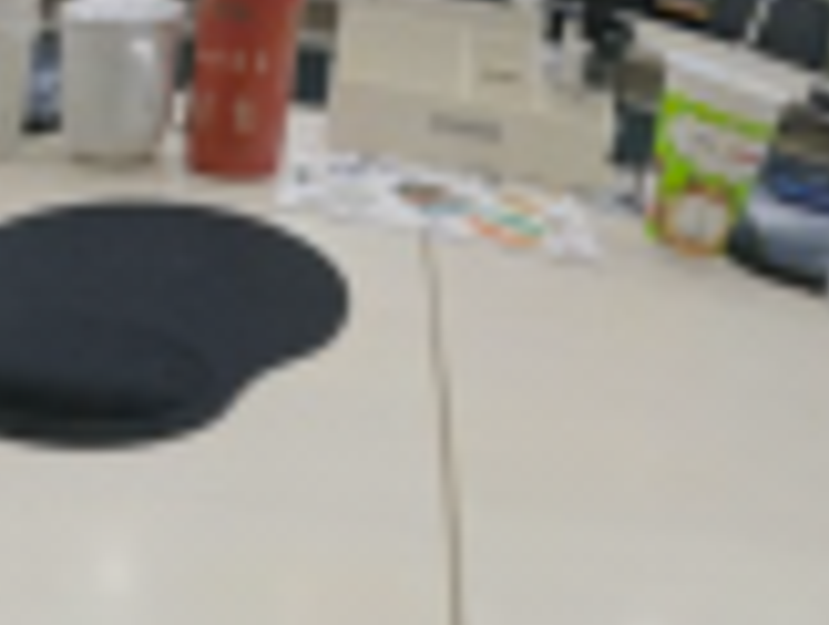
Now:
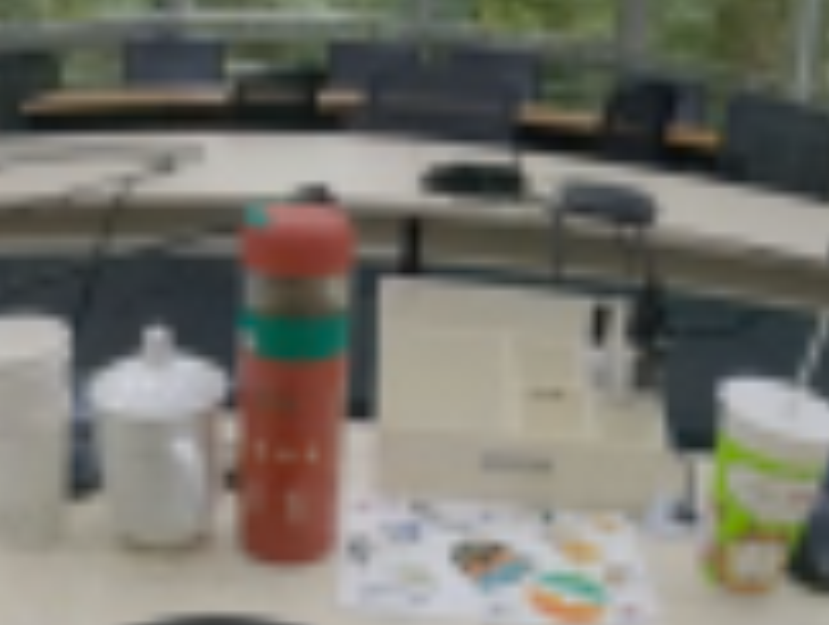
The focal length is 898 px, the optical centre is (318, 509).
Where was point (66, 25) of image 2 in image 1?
out of view
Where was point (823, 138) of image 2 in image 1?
[817, 18]
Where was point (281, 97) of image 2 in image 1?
out of view
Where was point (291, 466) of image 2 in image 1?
[242, 74]
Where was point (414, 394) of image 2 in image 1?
[370, 61]
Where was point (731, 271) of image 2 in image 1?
hidden
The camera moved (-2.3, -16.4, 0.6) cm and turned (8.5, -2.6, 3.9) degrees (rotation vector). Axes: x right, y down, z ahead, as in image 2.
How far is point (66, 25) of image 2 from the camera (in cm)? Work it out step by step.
Same point in image 1: out of view, so can't triangulate
Estimated depth ≈ 456.1 cm
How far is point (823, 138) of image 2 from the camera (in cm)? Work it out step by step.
Same point in image 1: (817, 18)
Lens distortion: too large to triangulate
Estimated depth ≈ 265.0 cm
